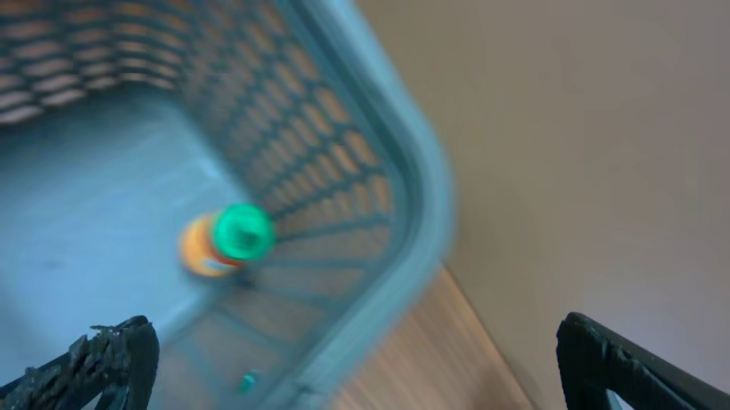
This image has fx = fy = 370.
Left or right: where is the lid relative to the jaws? Left
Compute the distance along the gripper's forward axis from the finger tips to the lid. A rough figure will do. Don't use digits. One hundred ninety-seven millimetres
